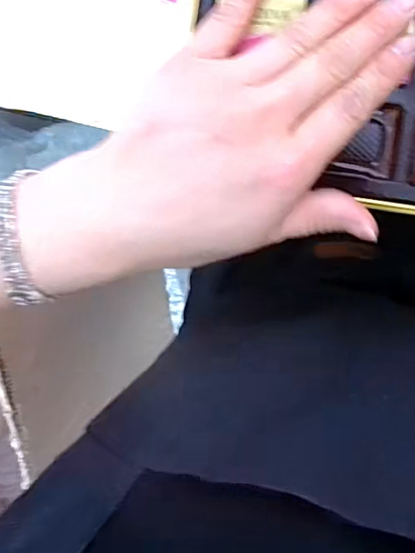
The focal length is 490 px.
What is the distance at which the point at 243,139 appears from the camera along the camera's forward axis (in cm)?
18.0

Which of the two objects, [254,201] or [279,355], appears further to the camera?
[279,355]

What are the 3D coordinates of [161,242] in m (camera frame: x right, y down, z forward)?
(-0.018, -0.015, 0.201)

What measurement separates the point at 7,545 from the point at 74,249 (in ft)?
0.319

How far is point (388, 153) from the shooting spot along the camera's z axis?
0.217 meters

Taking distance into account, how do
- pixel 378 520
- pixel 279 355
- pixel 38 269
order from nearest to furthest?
pixel 378 520, pixel 38 269, pixel 279 355

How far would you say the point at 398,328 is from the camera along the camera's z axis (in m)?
0.289

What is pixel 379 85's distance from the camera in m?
0.188

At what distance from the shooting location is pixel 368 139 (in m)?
0.218

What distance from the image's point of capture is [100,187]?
0.648 ft

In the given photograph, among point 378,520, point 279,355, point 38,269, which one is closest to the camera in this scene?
point 378,520

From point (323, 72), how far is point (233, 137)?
0.153 feet

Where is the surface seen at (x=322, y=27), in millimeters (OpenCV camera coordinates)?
(48, -103, 187)

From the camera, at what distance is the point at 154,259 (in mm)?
207

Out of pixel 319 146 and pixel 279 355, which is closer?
pixel 319 146

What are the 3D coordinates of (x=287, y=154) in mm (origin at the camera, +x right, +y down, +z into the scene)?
(31, -48, 183)

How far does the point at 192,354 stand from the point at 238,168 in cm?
11.5

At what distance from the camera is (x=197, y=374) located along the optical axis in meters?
0.245

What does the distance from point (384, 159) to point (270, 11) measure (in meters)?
0.085

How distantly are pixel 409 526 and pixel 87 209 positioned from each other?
15.8 cm

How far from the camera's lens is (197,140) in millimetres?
181

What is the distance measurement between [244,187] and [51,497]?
0.413 feet
